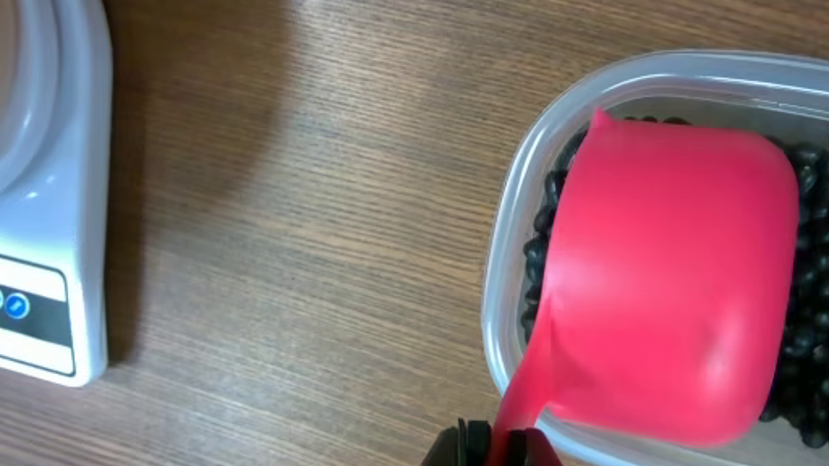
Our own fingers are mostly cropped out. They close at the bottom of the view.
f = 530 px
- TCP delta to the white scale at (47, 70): 173 millimeters left, then 55 millimeters up, then 140 millimeters forward
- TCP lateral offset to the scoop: 37 millimeters right
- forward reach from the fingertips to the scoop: 33 millimeters
